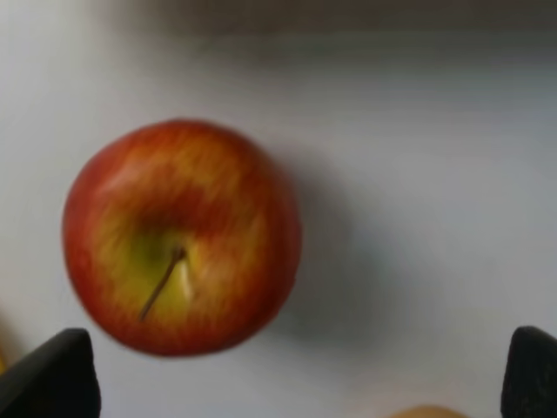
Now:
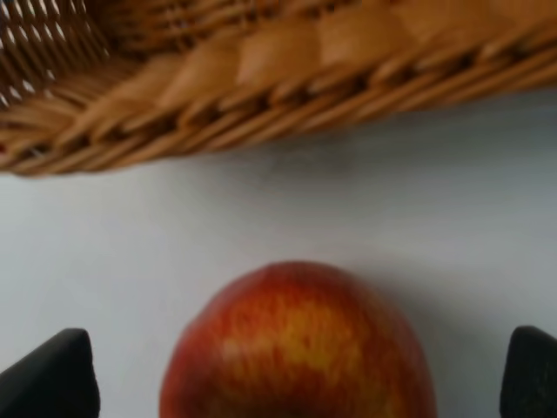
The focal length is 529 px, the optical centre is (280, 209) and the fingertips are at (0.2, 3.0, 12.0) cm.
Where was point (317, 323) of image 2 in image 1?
[208, 152]
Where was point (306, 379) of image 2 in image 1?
[189, 193]
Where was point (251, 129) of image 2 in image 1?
out of view
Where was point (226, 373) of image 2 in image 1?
[124, 180]
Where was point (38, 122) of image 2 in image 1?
out of view
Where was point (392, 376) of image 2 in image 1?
[261, 202]
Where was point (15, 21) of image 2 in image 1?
out of view
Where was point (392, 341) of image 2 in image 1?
[268, 181]
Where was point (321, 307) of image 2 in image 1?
[214, 142]
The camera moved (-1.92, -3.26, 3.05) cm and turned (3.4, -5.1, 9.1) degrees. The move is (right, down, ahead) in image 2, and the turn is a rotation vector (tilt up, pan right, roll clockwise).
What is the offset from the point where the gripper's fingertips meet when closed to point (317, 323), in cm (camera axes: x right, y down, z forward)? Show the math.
In image 1: (208, 152)
Lens distortion: small
Corrected for the turn = (208, 152) rotated by (-3.4, 5.1, -9.1) degrees = (250, 192)
Disparity in y = 192 - 323 = -131 px
Pixels from centre = 192 - 209 = -17 px
Depth = (focal length * move down - pixels from centre * move ahead) / disparity = (529 * (-3.26) - (-17) * 3.05) / (-131) = (-1724.54 - (-51.85)) / (-131) = -1672.69 / (-131) = 12.8 cm
Right of the camera = (x - centre x) * depth / focal length = (317 - 280) * 12.8 / 529 = 0.9 cm
Down from the camera = (y - centre y) * depth / focal length = (323 - 209) * 12.8 / 529 = 2.8 cm
From the fingertips = (right, down, depth) - fingertips = (0.9, 2.8, 12.8) - (0.2, 3.0, 12.0) = (0.7, -0.2, 0.8) cm
Would the fingertips close on that exact spot? maybe
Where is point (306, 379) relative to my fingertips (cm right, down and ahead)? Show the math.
In image 1: (189, 193)
Lens distortion: small
Corrected for the turn = (189, 193) rotated by (-3.4, 5.1, -9.1) degrees = (238, 235)
Disparity in y = 235 - 379 = -144 px
Pixels from centre = 235 - 209 = 26 px
Depth = (focal length * move down - pixels from centre * move ahead) / disparity = (529 * (-3.26) - 26 * 3.05) / (-144) = (-1724.54 - 79.3) / (-144) = -1803.84 / (-144) = 12.5 cm
Right of the camera = (x - centre x) * depth / focal length = (306 - 280) * 12.5 / 529 = 0.6 cm
Down from the camera = (y - centre y) * depth / focal length = (379 - 209) * 12.5 / 529 = 4.0 cm
From the fingertips = (right, down, depth) - fingertips = (0.6, 4.0, 12.5) - (0.2, 3.0, 12.0) = (0.4, 1.0, 0.5) cm
Would the fingertips close on that exact spot? maybe
